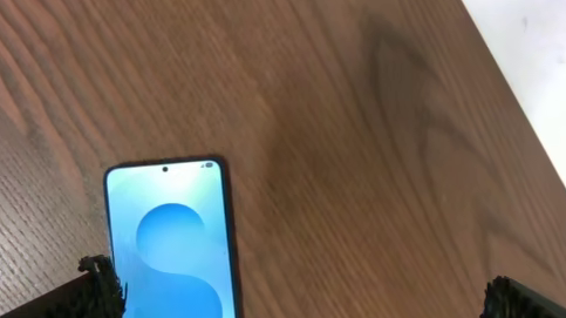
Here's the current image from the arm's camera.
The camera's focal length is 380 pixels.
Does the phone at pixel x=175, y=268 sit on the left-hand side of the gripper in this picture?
yes

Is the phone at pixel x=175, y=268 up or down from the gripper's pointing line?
You'd move down.

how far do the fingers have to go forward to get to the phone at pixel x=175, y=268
12.1 centimeters in the pointing direction.

